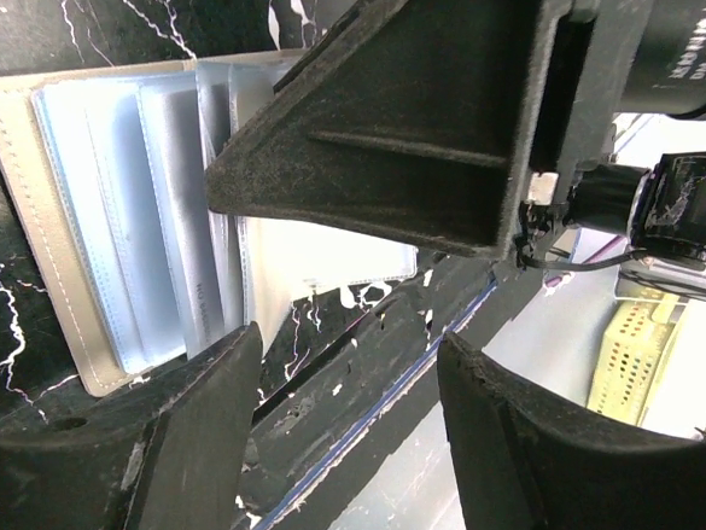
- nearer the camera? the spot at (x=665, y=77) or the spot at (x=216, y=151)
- The spot at (x=665, y=77) sits closer.
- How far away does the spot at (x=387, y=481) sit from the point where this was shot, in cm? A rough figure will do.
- It's roughly 35cm from the lens.
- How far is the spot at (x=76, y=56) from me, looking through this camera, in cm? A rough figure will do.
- Somewhere near 14cm.
